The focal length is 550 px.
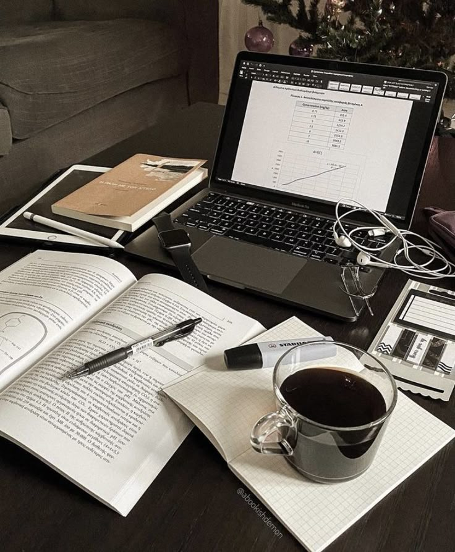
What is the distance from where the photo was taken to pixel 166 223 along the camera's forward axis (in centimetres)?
82

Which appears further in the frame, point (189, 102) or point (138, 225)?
point (189, 102)

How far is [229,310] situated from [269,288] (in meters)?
0.07

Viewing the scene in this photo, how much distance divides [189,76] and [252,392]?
2087 mm

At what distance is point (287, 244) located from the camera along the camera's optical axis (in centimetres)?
79

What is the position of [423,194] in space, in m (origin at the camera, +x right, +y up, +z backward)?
(0.33, 0.14, -0.94)

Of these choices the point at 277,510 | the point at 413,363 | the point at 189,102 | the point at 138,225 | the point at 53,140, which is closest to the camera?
the point at 277,510

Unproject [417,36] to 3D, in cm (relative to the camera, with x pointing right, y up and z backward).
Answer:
(46, 58, -132)

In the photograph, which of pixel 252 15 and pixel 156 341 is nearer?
pixel 156 341

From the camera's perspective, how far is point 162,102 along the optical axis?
7.54 feet

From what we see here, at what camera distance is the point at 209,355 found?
1.92ft

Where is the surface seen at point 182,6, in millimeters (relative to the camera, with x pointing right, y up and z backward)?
(-175, 1056, -2156)

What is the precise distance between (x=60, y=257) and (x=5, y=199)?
1064mm

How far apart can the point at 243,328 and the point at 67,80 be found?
4.82ft

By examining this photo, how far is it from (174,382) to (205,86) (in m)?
2.04

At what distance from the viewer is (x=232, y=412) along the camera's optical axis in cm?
52

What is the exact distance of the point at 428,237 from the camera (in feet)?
2.66

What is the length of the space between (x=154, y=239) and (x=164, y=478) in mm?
401

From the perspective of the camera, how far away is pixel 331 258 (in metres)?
0.75

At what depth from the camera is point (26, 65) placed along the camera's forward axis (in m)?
1.69

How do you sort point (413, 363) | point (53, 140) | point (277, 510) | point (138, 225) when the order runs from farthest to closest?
point (53, 140) > point (138, 225) > point (413, 363) > point (277, 510)

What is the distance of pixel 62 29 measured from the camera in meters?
1.91
